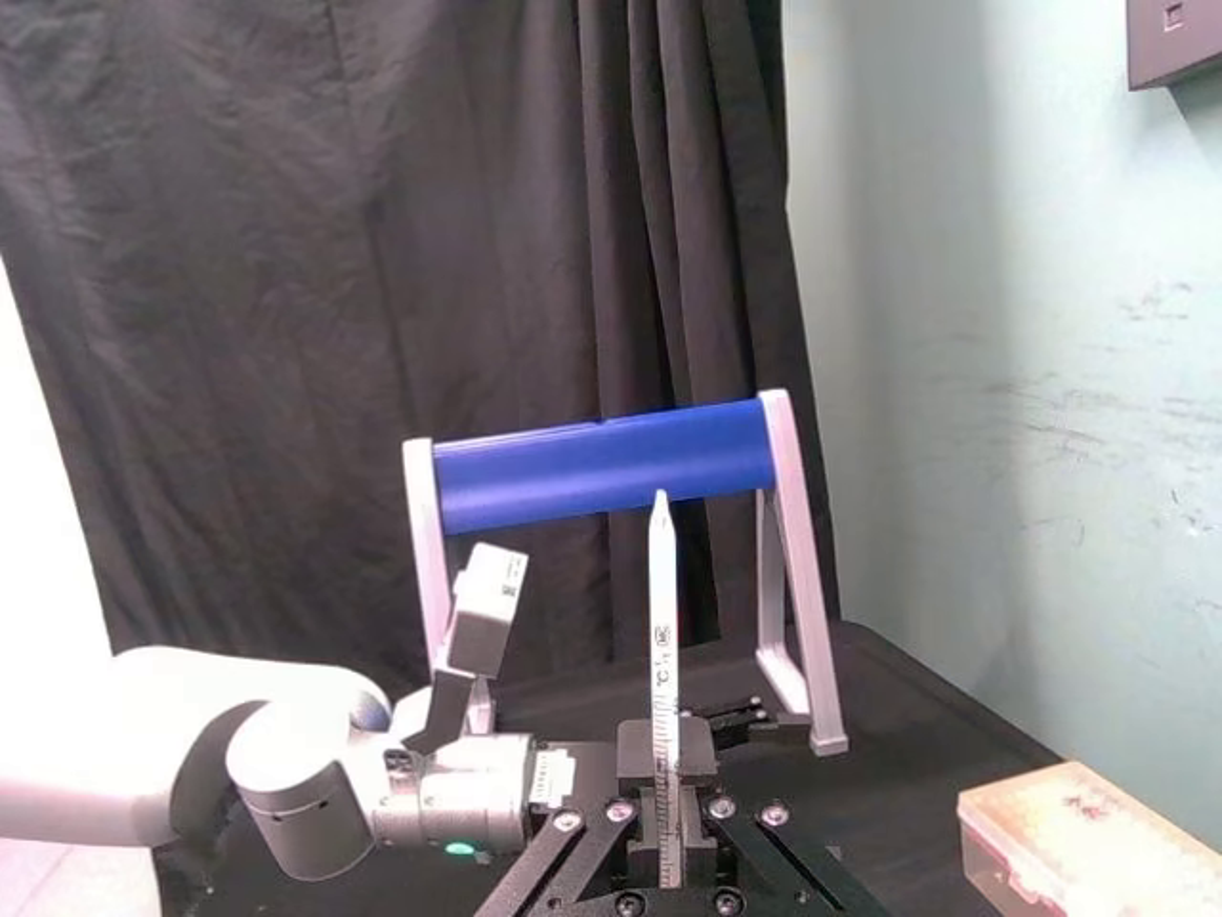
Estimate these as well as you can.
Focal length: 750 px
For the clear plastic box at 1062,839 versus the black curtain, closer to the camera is the clear plastic box.
